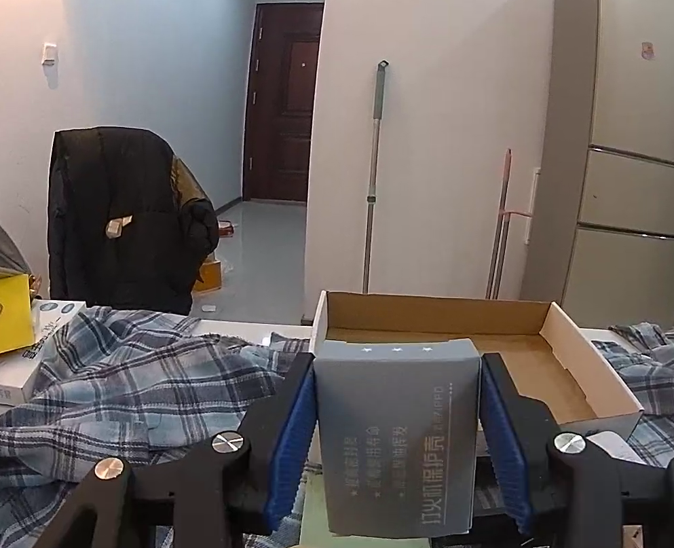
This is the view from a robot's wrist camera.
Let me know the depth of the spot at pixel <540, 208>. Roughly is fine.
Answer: 149 cm
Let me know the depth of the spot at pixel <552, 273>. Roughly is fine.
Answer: 133 cm
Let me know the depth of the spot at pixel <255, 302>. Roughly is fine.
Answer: 215 cm
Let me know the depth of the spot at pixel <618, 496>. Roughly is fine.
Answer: 5 cm
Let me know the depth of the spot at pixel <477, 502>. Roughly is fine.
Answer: 22 cm
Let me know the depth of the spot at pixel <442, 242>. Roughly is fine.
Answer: 167 cm
